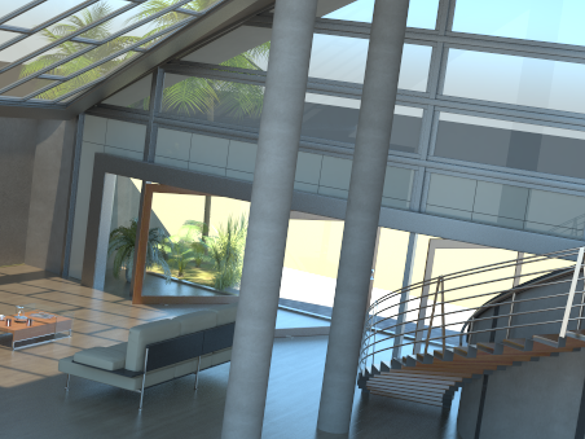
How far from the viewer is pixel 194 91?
18.5m

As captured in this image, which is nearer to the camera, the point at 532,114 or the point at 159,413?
the point at 159,413

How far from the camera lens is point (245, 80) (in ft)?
58.9

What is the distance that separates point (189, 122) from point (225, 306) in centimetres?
469

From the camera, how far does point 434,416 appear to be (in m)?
14.2

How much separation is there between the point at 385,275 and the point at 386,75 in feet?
43.2

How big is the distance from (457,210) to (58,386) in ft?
20.4

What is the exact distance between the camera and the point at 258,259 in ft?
34.9

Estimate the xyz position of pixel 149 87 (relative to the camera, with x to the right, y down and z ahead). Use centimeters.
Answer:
(-234, -217, 1909)

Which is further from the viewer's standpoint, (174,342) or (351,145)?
(351,145)

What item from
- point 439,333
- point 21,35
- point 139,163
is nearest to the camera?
point 21,35

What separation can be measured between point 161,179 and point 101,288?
241 centimetres

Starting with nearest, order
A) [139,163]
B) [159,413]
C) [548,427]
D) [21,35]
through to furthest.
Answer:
[548,427] < [159,413] < [21,35] < [139,163]

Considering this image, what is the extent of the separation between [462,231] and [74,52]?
614cm

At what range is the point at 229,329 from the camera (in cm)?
1460

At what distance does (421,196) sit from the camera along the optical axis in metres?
16.5

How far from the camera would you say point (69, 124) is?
66.5 feet

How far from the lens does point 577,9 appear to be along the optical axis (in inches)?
612

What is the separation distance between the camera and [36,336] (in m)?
15.3

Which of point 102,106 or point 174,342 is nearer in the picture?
point 174,342

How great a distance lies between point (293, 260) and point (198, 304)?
2.53m

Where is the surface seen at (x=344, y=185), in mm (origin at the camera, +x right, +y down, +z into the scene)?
(786, -500, 17131)

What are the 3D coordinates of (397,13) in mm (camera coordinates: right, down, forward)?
(1143, -2220, 12440)
